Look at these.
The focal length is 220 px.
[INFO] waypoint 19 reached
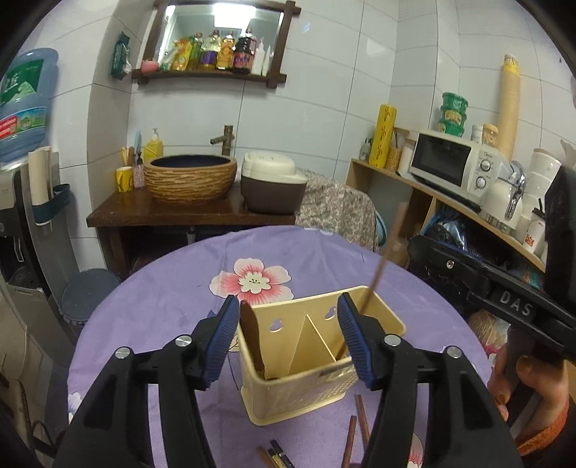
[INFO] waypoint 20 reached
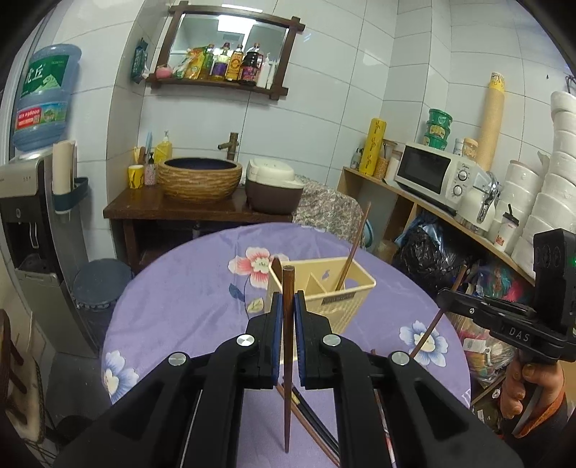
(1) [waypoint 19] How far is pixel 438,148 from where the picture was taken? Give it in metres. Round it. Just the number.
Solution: 0.76
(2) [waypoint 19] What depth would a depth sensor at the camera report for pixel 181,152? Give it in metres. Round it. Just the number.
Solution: 0.95
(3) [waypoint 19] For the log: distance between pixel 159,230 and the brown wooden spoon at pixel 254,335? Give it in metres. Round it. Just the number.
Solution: 1.07
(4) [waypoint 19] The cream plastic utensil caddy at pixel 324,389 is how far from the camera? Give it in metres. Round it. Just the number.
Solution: 0.17
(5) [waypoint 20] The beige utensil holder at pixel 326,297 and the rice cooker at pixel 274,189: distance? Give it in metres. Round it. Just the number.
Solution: 0.61
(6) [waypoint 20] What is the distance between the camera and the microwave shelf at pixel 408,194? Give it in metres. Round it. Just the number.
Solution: 0.92
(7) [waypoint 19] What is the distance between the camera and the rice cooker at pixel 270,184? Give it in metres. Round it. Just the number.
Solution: 0.68
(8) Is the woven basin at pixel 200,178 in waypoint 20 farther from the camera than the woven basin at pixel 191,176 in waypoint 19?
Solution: yes
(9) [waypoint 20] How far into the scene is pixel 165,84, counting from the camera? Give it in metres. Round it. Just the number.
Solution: 0.80
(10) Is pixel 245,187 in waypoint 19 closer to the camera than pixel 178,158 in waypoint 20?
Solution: yes
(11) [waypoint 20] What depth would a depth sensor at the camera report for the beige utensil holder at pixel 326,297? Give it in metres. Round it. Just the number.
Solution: 0.25
